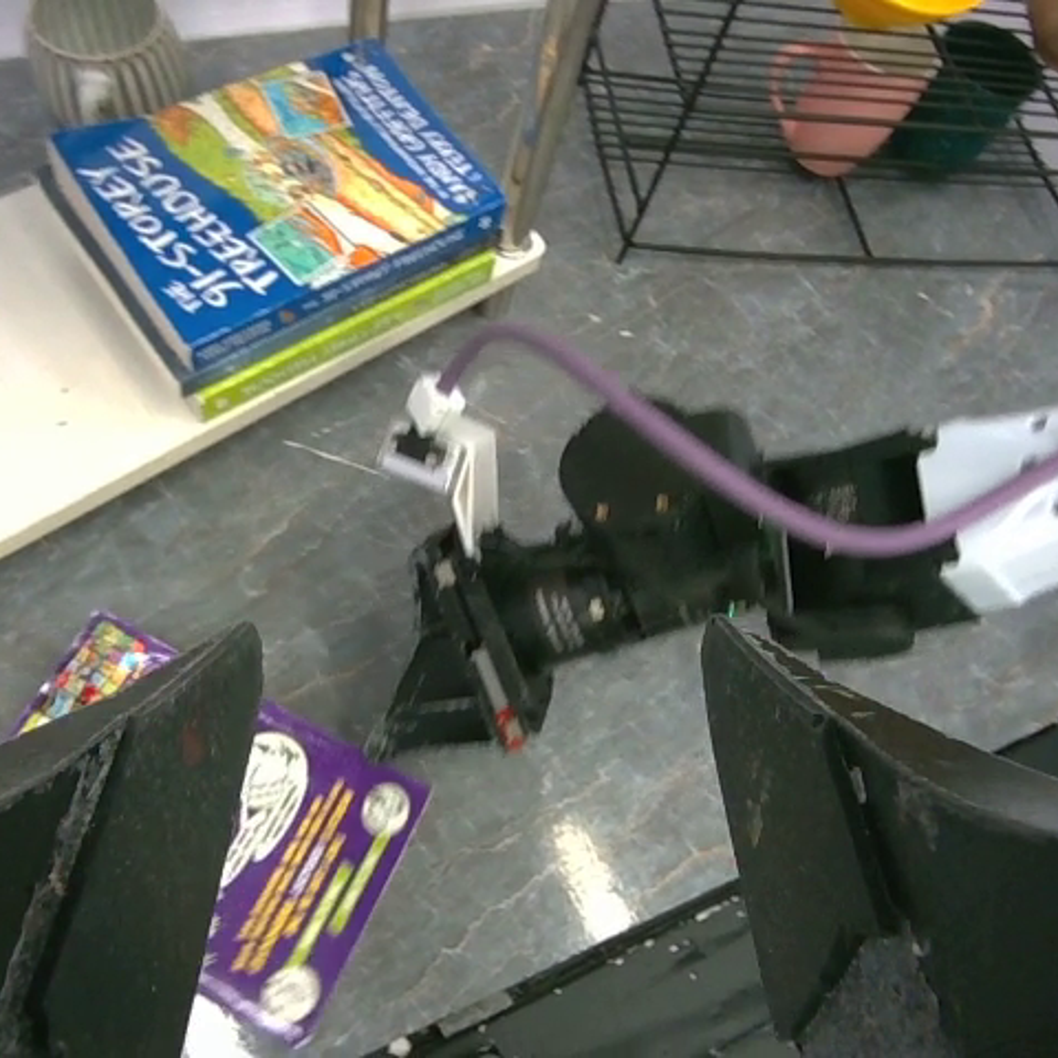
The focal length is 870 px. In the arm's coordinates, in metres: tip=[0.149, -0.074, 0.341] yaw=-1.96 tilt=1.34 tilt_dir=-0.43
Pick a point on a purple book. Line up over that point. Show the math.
Purple book: pixel (329, 821)
Going straight down, the gripper lands at: (384, 850)
Error right in the image ≈ -0.028 m
Error up in the image ≈ 0.013 m
Image right, in the arm's axes = (cos(yaw), sin(yaw)) = (cos(-1.96), sin(-1.96)) = (-0.379, -0.925)
Image up, in the arm's axes = (-sin(yaw), cos(yaw)) = (0.925, -0.379)
Move = error right × image right + error up × image up = -0.028 × (-0.379, -0.925) + 0.013 × (0.925, -0.379) = (0.023, 0.021) m
Goal = tip + move = (0.149, -0.074) + (0.023, 0.021) = (0.172, -0.053) m
Length of the move = √(0.023² + 0.021²) = 0.031 m
Lined up before the move (within 0.02 m)? 0.031 ≥ 0.02, so no
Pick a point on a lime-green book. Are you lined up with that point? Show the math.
Lime-green book: pixel (470, 274)
Going straight down, the gripper lands at: (384, 850)
Error right in the image ≈ 0.031 m
Error up in the image ≈ 0.317 m
Image right, in the arm's axes = (cos(yaw), sin(yaw)) = (cos(-1.96), sin(-1.96)) = (-0.379, -0.925)
Image up, in the arm's axes = (-sin(yaw), cos(yaw)) = (0.925, -0.379)
Move = error right × image right + error up × image up = 0.031 × (-0.379, -0.925) + 0.317 × (0.925, -0.379) = (0.281, -0.149) m
Goal = tip + move = (0.149, -0.074) + (0.281, -0.149) = (0.430, -0.223) m
Length of the move = √(0.281² + (-0.149)²) = 0.318 m
Lined up (within 0.02 m)? 0.318 ≥ 0.02, so no
